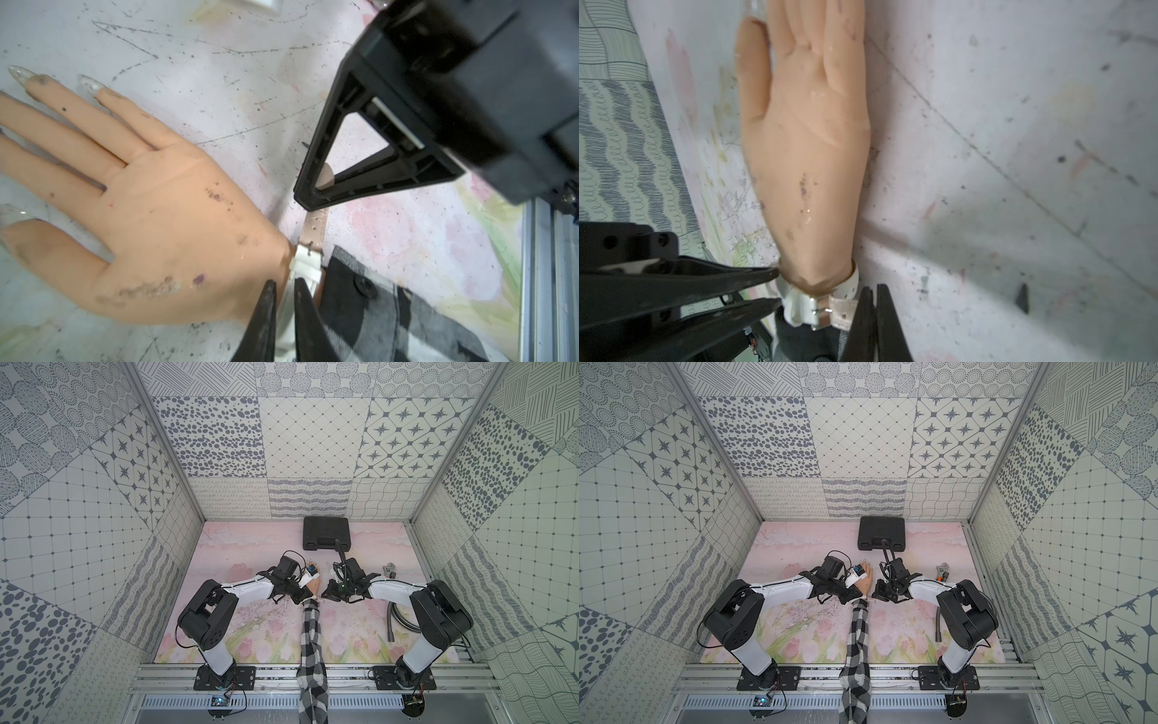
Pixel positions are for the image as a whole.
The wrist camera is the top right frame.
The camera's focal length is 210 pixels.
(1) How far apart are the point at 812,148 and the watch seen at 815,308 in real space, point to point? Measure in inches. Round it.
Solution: 3
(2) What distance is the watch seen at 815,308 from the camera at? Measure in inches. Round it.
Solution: 4
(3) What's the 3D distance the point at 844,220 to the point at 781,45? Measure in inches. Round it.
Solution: 3
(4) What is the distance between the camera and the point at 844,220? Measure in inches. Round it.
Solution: 4
